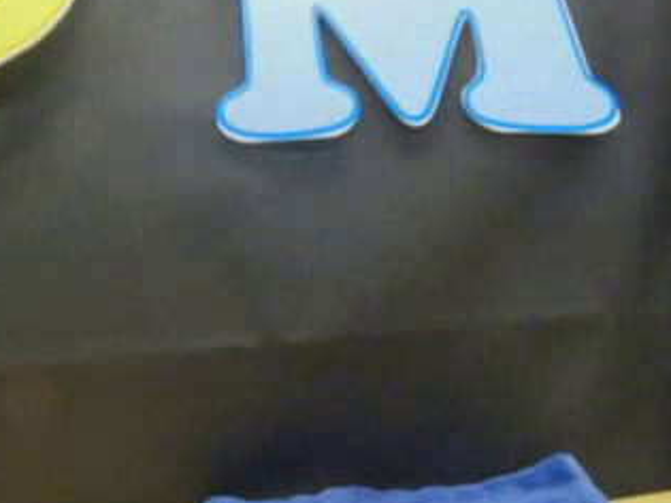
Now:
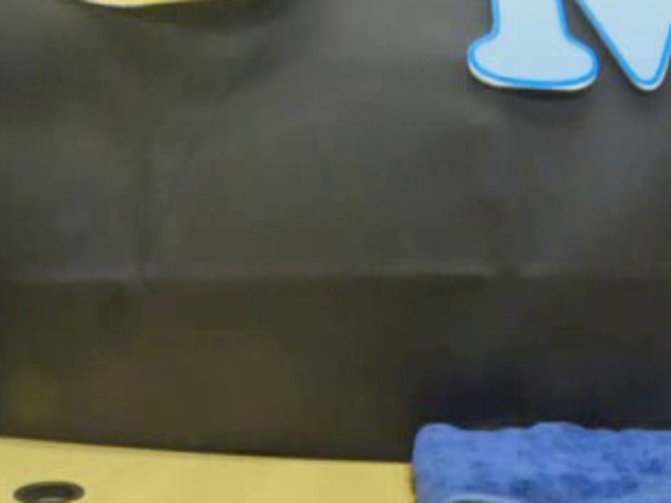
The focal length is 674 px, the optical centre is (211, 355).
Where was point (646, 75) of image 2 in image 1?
[416, 110]
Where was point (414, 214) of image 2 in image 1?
[168, 285]
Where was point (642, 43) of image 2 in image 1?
[412, 76]
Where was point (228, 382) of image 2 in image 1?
[5, 466]
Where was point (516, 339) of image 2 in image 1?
[289, 404]
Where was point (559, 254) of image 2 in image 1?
[326, 313]
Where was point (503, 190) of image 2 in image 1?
[261, 252]
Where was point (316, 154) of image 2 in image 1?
[66, 232]
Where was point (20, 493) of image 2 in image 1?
out of view
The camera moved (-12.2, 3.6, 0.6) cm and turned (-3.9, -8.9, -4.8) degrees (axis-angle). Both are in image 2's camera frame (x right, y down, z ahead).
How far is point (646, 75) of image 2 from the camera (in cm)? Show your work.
In image 1: (416, 110)
Lens distortion: too large to triangulate
Estimated depth ~ 49.1 cm
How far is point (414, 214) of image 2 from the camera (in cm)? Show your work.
In image 1: (168, 285)
Lens distortion: too large to triangulate
Estimated depth ~ 57.7 cm
